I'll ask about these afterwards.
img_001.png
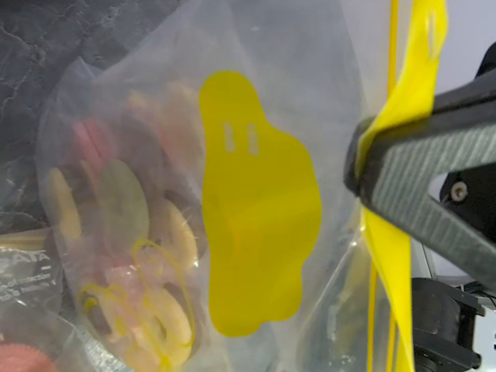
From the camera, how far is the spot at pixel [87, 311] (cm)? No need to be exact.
Around 20 centimeters.
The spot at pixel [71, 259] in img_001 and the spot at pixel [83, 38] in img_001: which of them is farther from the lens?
It would be the spot at pixel [83, 38] in img_001.
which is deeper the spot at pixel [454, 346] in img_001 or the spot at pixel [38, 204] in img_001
The spot at pixel [454, 346] in img_001 is more distant.
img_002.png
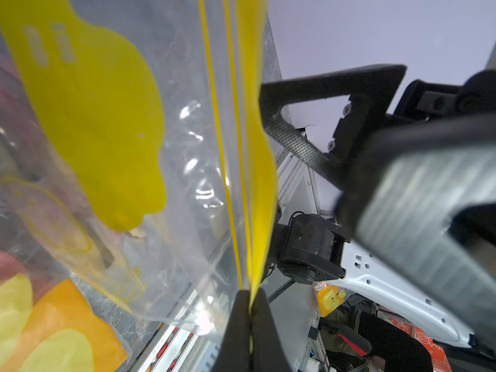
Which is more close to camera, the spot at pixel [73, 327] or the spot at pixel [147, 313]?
The spot at pixel [73, 327], it seems.
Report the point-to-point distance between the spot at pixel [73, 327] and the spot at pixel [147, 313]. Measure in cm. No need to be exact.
Approximately 9 centimeters.
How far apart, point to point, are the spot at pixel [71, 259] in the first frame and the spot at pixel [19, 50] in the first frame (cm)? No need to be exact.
The distance is about 10 centimeters.
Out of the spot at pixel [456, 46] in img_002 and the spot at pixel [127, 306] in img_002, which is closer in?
That's the spot at pixel [127, 306] in img_002.
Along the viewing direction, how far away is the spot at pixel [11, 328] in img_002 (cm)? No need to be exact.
It's about 11 centimeters away.
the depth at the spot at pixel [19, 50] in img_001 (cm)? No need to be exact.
The spot at pixel [19, 50] in img_001 sits about 21 centimeters away.
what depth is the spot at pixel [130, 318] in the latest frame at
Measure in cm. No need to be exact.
It's about 21 centimeters away.
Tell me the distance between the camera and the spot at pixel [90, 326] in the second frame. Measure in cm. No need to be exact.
15 centimeters or so.
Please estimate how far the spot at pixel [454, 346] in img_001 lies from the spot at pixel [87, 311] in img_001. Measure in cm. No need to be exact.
26 centimeters or so.
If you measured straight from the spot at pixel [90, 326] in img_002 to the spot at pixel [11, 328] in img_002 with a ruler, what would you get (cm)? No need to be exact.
They're about 5 centimeters apart.
